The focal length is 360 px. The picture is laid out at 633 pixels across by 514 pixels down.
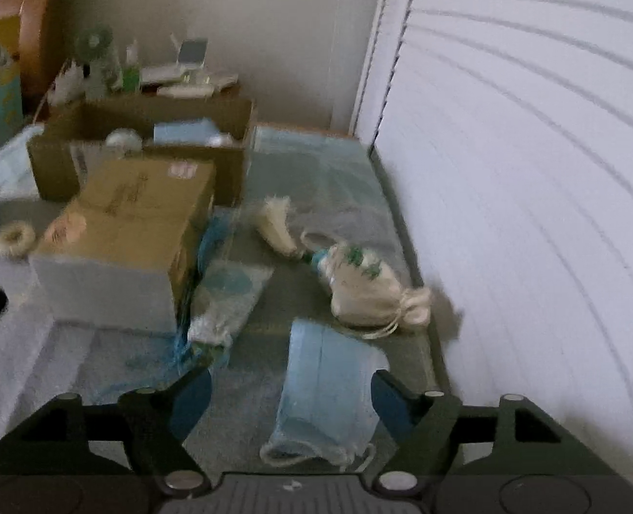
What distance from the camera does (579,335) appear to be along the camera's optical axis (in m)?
0.122

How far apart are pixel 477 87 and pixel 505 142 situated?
0.222 feet

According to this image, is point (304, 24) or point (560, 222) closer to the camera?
point (560, 222)

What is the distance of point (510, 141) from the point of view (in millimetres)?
193

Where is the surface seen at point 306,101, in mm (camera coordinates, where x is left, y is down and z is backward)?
(24, -450, -976)

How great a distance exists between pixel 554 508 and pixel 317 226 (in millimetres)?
282

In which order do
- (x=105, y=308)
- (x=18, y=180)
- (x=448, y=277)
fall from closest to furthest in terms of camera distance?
(x=105, y=308), (x=448, y=277), (x=18, y=180)

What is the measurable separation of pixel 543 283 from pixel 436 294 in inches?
4.92

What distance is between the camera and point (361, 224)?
325 millimetres

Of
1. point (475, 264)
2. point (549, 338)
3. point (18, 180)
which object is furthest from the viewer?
point (18, 180)

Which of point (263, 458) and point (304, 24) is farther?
point (304, 24)

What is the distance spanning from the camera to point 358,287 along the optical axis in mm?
227

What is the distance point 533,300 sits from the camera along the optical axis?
160mm

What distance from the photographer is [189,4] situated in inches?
30.01

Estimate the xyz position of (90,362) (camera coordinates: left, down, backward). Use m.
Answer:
(0.137, 0.061, -0.181)

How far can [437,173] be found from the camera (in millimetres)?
304

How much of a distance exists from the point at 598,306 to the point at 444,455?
0.346 ft

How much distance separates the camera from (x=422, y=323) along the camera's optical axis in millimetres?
220

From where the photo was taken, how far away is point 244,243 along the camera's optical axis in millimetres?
283

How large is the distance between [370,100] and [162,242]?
2.359ft

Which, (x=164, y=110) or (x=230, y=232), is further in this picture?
(x=164, y=110)

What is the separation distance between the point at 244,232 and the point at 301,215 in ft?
0.184

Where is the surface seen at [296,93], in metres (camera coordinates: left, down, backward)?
(0.053, -0.468, -0.959)
